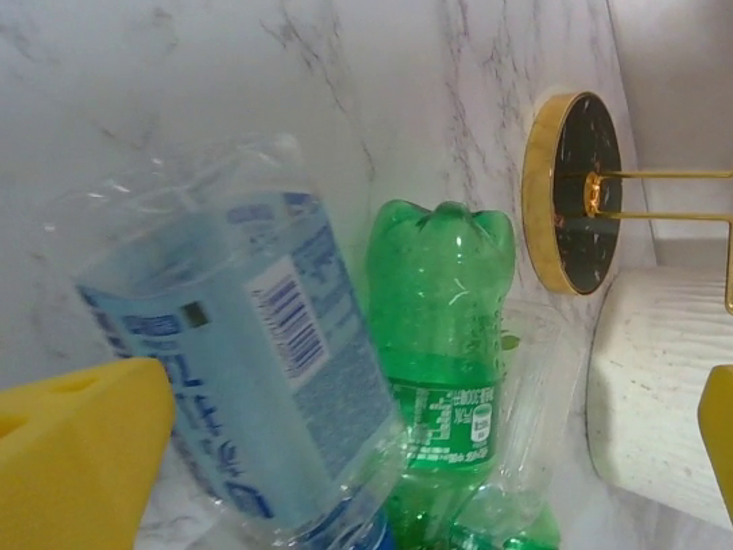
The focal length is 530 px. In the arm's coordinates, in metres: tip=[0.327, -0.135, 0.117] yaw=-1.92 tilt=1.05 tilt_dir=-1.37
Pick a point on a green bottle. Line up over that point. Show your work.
Green bottle: at (441, 263)
Where the gripper would land: (258, 343)
Gap right in the picture ≈ 0.091 m
Gap up in the picture ≈ 0.009 m
Picture right, in the arm's axes = (cos(yaw), sin(yaw)) = (cos(-1.92), sin(-1.92)) = (-0.342, -0.940)
Picture up, in the arm's axes = (-sin(yaw), cos(yaw)) = (0.940, -0.342)
Move = gap right × picture right + gap up × picture up = 0.091 × (-0.342, -0.940) + 0.009 × (0.940, -0.342) = (-0.023, -0.089) m
New position = tip + move = (0.327, -0.135) + (-0.023, -0.089) = (0.304, -0.224) m
Length of the move = √((-0.023)² + (-0.089)²) = 0.092 m
Lined up already (within 0.02 m)? 0.092 ≥ 0.02, so no
